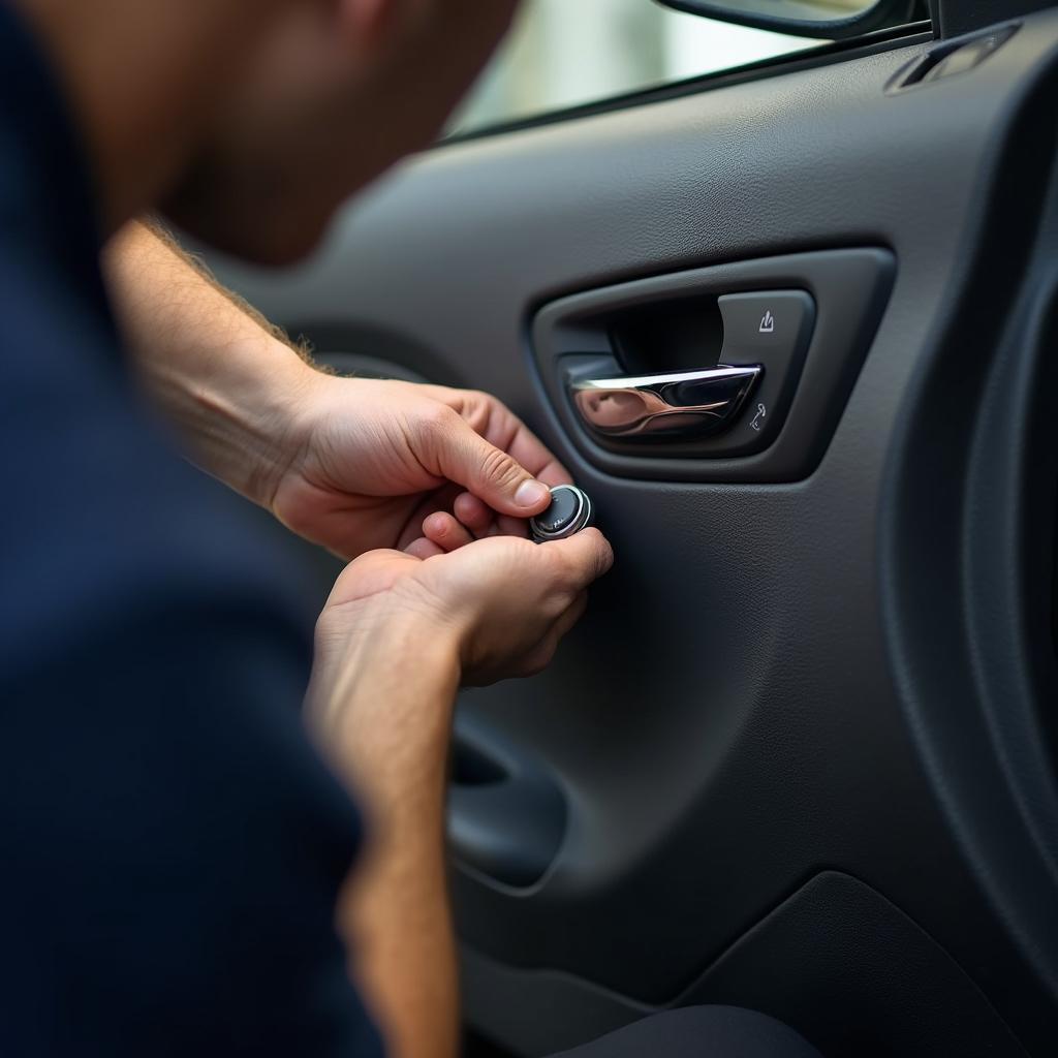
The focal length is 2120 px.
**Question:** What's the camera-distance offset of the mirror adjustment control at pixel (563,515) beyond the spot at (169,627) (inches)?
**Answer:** About 16.2 inches further away.

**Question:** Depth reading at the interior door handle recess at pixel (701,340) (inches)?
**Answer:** It's about 38.1 inches away.

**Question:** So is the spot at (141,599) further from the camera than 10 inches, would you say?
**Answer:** Yes.

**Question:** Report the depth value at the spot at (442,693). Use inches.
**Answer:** The depth is 31.8 inches.

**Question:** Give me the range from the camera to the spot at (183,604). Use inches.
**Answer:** About 22.2 inches from the camera.

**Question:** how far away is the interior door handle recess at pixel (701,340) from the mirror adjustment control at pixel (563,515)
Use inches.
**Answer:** I'd say 4.0 inches.

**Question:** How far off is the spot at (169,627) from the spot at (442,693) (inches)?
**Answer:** Around 10.1 inches.

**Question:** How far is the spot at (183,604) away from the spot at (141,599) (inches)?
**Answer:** approx 0.4 inches

